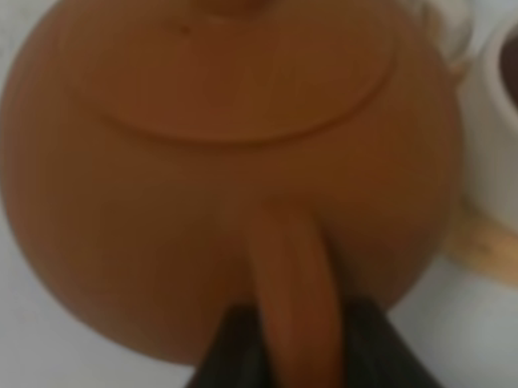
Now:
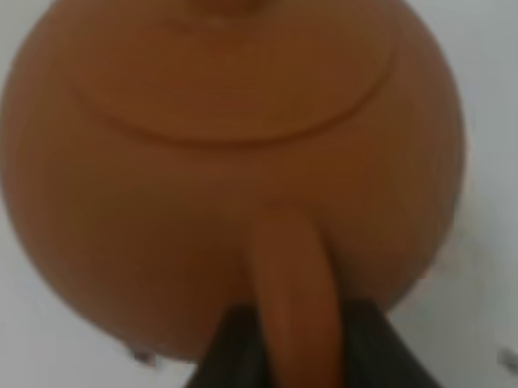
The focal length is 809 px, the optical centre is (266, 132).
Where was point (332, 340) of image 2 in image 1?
on the gripper
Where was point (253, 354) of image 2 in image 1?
on the gripper
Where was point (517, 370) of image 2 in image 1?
out of view
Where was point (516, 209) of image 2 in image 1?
out of view
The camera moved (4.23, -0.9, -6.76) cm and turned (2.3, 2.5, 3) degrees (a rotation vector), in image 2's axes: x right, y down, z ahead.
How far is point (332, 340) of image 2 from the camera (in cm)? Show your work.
In image 1: it moves with the camera, so can't triangulate
Depth by eye ≈ 10.0 cm
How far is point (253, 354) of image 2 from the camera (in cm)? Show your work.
In image 1: it moves with the camera, so can't triangulate
Depth by eye ≈ 9.8 cm
